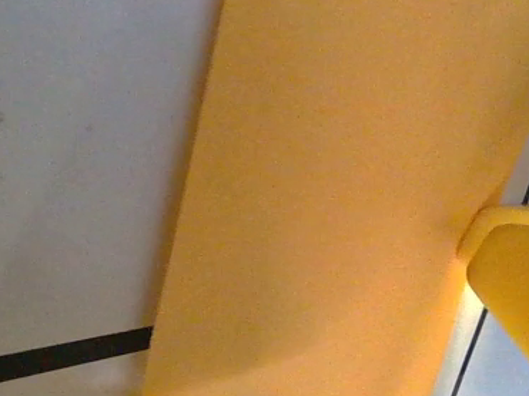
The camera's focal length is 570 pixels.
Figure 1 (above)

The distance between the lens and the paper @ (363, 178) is 0.104 m.
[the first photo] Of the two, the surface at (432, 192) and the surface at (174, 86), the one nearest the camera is the surface at (174, 86).
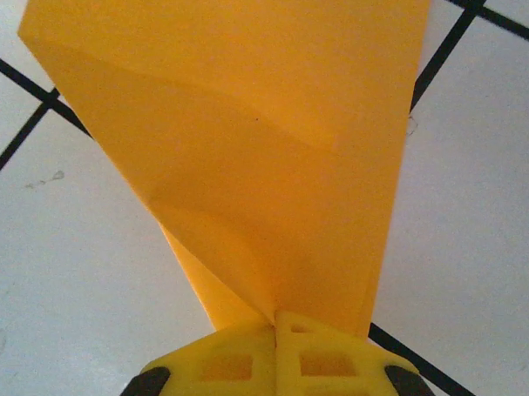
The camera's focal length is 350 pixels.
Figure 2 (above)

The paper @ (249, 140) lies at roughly 0.106 m from the camera.
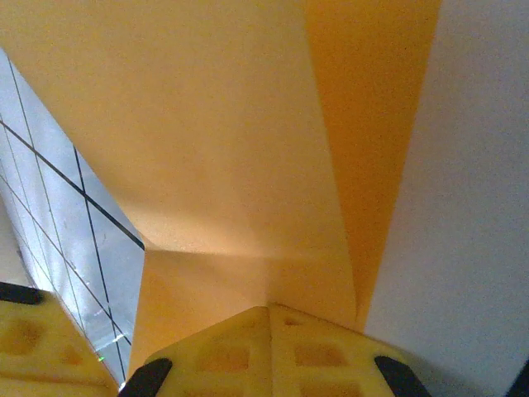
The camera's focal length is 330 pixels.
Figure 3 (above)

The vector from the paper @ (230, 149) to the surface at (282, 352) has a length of 0.047 m.
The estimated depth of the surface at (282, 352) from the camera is 0.065 m.
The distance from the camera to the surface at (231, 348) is 0.071 m.
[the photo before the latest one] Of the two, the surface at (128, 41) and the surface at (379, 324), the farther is the surface at (128, 41).
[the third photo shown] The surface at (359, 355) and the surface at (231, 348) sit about 0.027 m from each other.
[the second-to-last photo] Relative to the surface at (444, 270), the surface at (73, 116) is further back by 0.021 m.
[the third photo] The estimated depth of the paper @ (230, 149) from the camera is 0.080 m.
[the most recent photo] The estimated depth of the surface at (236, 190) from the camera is 0.084 m.
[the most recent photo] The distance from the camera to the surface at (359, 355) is 0.064 m.
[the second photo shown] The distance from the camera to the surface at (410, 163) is 0.100 m.
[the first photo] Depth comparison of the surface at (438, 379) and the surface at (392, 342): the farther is the surface at (438, 379).
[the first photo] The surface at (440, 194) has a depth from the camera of 0.124 m.
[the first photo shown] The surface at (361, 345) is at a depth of 0.123 m.
